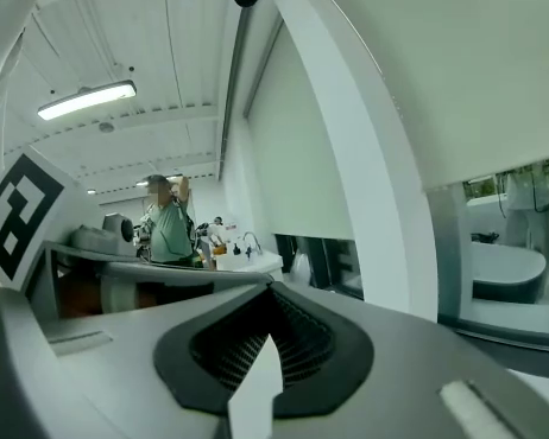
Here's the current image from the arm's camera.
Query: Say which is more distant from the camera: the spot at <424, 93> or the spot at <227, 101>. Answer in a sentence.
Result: Of the spot at <424, 93> and the spot at <227, 101>, the one with the larger depth is the spot at <227, 101>.
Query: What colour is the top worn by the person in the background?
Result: The person's top is green.
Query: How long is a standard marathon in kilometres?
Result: About 42.2 kilometres
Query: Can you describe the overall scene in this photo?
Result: This is a wide-angle view of a bright indoor room with pale walls, a white ceiling and large blinds over the windows. A person is in the background on the left with an arm raised near their head, close to a white counter with a curved faucet. In the foreground there is a grey surface with a dark, ridged gripper part, and a black and white square marker is at the left edge.
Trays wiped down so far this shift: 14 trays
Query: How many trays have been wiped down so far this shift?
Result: 14 trays have been wiped down so far this shift.
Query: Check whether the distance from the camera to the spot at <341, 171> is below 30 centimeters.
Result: no
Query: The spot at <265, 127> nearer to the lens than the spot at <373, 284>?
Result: no
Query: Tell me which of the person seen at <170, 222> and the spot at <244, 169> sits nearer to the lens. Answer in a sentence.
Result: Between the spot at <244, 169> and the person seen at <170, 222>, the nearer to the camera turns out to be the person seen at <170, 222>.
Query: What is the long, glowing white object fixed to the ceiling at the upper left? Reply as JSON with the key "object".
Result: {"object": "ceiling light"}
